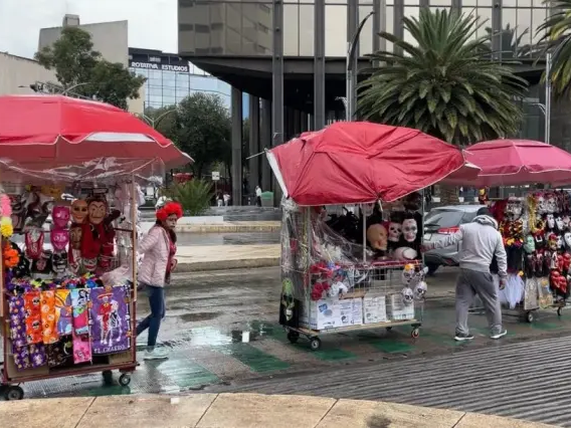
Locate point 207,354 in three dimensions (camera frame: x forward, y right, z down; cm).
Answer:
(736, -92, 165)

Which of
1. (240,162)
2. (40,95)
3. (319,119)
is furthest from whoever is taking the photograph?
(240,162)

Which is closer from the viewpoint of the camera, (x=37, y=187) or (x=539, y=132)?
(x=37, y=187)

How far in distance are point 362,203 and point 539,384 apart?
2553 millimetres

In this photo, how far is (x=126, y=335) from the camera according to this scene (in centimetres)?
608

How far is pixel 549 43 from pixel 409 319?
24.7 m

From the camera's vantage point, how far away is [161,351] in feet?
24.0

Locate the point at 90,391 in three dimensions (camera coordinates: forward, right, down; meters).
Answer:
(6.02, -1.88, 1.72)

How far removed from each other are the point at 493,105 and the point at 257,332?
1566cm

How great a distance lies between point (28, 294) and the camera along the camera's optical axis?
5.55m

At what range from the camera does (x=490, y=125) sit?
21479mm

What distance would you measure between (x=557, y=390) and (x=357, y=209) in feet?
11.4

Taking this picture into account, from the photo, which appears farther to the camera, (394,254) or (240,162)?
(240,162)

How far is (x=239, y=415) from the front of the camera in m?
4.84

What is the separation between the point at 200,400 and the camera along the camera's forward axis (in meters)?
5.14

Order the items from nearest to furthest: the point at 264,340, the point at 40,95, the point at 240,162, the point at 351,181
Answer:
1. the point at 40,95
2. the point at 351,181
3. the point at 264,340
4. the point at 240,162

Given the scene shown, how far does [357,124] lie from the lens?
7.52 m

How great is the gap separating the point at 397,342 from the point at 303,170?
8.63 ft

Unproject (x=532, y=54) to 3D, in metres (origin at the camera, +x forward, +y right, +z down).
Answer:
(39.60, 15.60, -10.08)

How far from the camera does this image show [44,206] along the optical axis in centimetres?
621

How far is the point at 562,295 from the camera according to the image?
9.36m

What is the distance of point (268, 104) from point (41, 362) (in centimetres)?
4718
